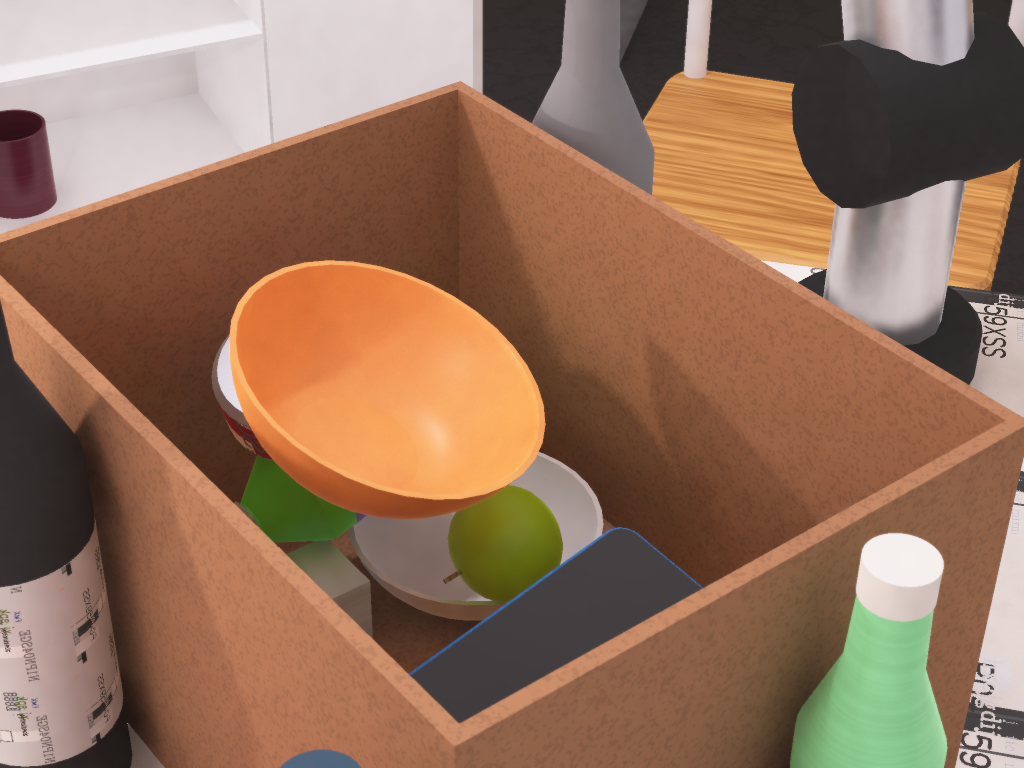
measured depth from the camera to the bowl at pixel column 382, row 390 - 90 cm.
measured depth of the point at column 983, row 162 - 106 cm.
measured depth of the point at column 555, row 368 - 103 cm.
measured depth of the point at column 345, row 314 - 89 cm.
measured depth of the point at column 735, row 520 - 94 cm.
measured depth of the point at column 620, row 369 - 97 cm.
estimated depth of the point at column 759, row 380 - 88 cm.
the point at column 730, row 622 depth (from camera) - 68 cm.
